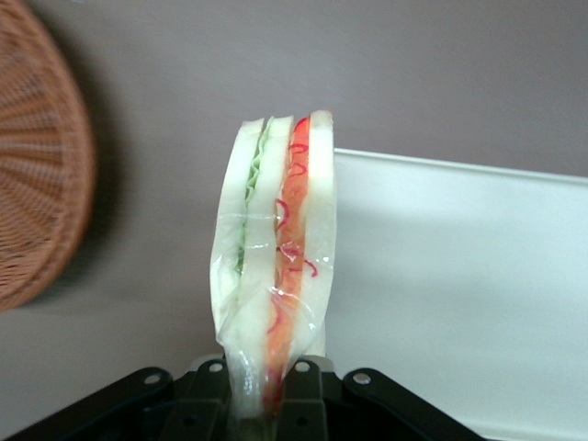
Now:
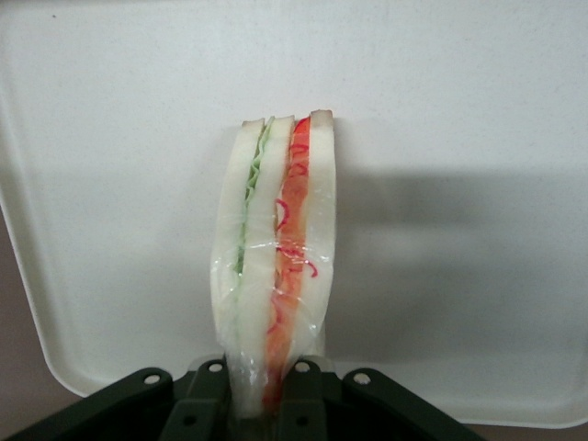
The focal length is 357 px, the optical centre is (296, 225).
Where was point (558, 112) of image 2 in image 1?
out of view
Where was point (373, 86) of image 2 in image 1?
[532, 233]
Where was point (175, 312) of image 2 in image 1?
[365, 353]
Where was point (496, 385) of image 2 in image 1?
[571, 423]
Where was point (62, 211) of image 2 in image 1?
hidden
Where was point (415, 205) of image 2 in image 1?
[542, 303]
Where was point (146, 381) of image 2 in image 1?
on the gripper
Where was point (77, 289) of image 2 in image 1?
hidden
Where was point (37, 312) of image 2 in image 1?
hidden
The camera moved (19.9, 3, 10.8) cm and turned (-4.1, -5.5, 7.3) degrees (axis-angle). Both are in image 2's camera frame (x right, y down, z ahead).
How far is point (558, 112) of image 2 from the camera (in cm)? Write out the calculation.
Same point in image 1: out of view, so can't triangulate
Estimated depth ≈ 18.3 cm
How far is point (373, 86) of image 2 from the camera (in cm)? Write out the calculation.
Same point in image 1: (532, 233)
Lens distortion: small
With the camera's turn undone = (532, 233) rotated by (4.1, 5.5, -7.3) degrees = (583, 172)
Disparity in x = 583 − 373 = 210 px
Pixels from centre = 583 − 296 = 287 px
Depth = (focal length × move right − pixels from centre × move ahead) ÷ disparity = (357 × 19.9 − 287 × 10.8) ÷ 210 = (7104.3 − 3099.6) ÷ 210 = 4004.7 ÷ 210 = 19.1 cm
